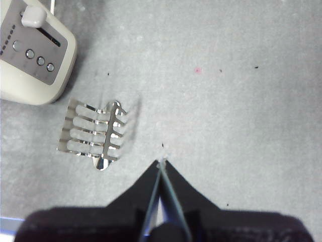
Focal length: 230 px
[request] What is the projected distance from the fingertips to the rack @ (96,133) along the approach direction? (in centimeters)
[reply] Roughly 22.8 cm
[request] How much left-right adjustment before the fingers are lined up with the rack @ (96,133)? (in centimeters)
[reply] Left by 11.3 cm
